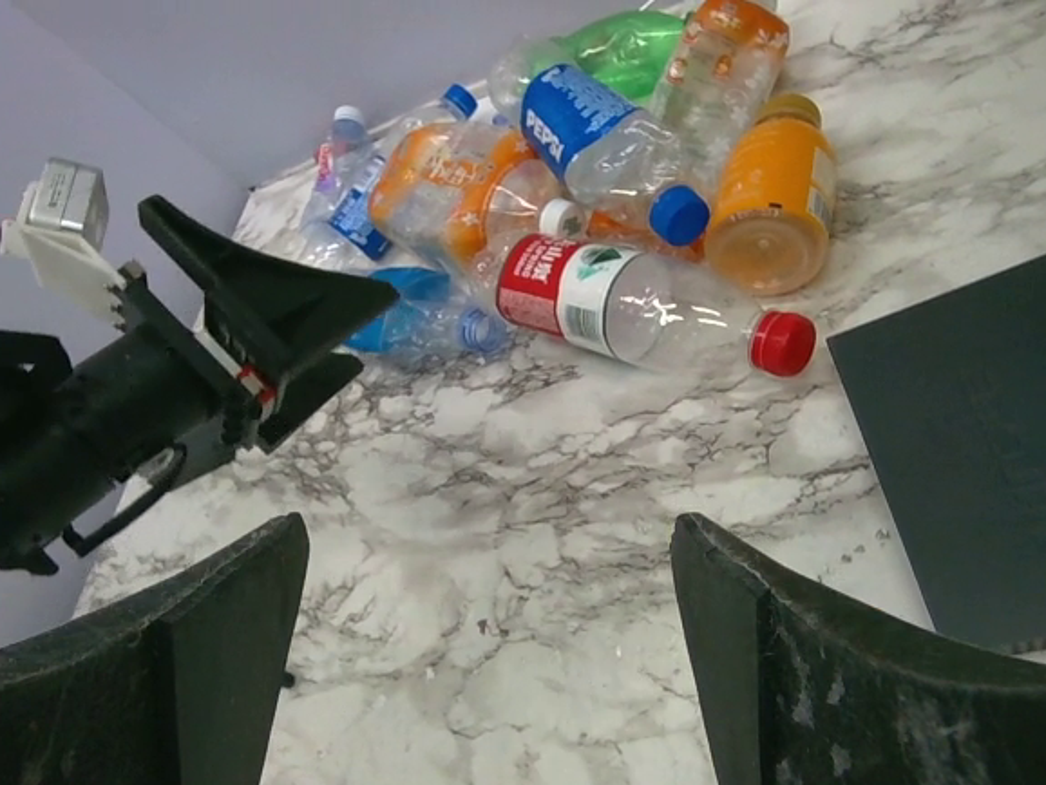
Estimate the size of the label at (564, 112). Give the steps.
Actual span ≈ 5.8 cm
Edge pixels: (530, 144), (598, 82)
Apparent span = √((598 − 530)² + (144 − 82)²) = 92 px
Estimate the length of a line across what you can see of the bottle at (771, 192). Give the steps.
Actual span ≈ 5.8 cm
Edge pixels: (723, 180), (832, 209)
Apparent span = √((832 − 723)² + (209 − 180)²) = 113 px
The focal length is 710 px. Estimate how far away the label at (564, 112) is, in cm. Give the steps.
Depth = focal length × actual span ÷ apparent span = 710 × 5.8 ÷ 92 = 44.8 cm
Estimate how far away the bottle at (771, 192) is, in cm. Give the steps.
Depth = focal length × actual span ÷ apparent span = 710 × 5.8 ÷ 113 = 36.4 cm
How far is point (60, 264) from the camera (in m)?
0.327
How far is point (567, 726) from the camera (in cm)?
37.1
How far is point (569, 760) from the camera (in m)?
0.363
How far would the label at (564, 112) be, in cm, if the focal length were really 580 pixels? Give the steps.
Depth = focal length × actual span ÷ apparent span = 580 × 5.8 ÷ 92 = 36.6 cm
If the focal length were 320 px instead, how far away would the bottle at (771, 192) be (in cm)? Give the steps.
Depth = focal length × actual span ÷ apparent span = 320 × 5.8 ÷ 113 = 16.4 cm
